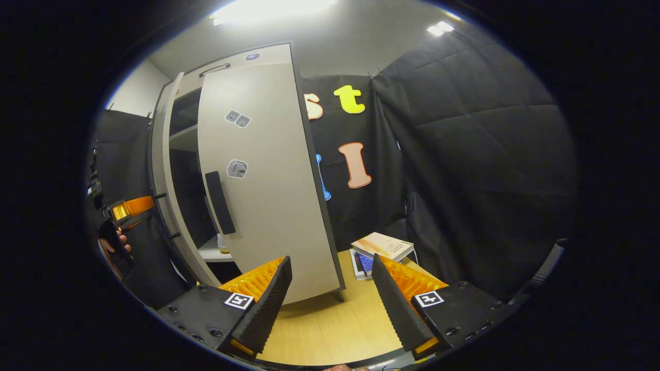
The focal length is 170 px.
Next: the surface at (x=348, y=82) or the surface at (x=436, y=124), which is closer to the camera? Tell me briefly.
the surface at (x=436, y=124)
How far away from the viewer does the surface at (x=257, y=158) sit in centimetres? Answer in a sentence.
Its depth is about 31.6 centimeters.
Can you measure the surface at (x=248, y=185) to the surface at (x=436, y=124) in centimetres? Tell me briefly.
approx 83.1 centimeters
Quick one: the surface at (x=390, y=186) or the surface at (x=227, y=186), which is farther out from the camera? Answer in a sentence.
The surface at (x=390, y=186) is further.
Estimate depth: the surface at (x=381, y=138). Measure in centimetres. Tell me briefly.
102.0 centimeters or so.
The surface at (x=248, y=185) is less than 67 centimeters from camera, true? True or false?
true
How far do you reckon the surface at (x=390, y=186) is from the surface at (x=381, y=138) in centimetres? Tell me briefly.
About 36.5 centimeters apart.
